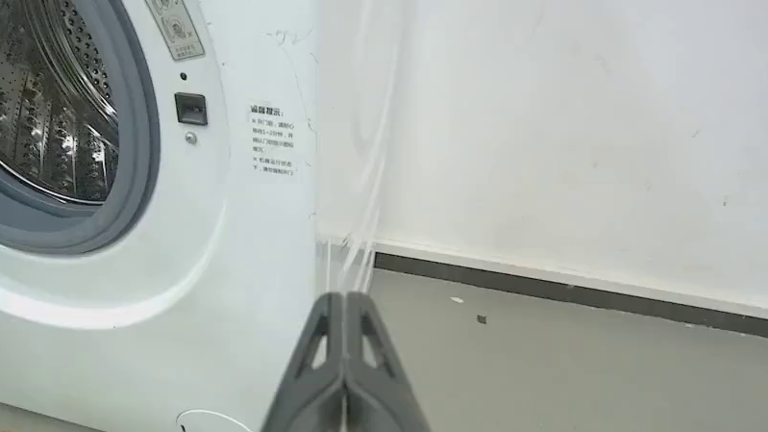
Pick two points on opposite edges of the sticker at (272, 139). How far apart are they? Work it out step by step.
Actual size ≈ 4.6 cm
Endpoints: (269, 104), (275, 173)
Size in the image = sqrt((275 - 269)^2 + (173 - 104)^2) = 69 px
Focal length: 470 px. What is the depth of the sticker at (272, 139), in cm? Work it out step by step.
Distance = focal length * actual size / size in the image = 470 * 4.6 / 69 = 31.3 cm
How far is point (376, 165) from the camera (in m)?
0.70
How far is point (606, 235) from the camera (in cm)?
83.8
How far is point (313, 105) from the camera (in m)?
0.30
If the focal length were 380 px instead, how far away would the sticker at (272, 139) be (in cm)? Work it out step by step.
Distance = focal length * actual size / size in the image = 380 * 4.6 / 69 = 25.3 cm
